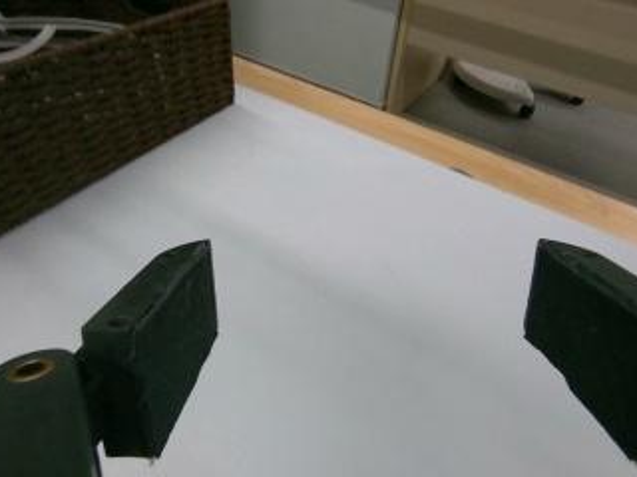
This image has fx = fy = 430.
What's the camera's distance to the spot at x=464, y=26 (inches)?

51.8in

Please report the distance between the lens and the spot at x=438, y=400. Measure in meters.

0.274m

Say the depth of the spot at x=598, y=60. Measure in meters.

1.162m

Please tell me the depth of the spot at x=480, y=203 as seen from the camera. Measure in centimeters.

41.4cm

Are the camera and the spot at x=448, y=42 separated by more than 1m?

yep

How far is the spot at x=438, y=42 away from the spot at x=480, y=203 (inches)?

46.3in

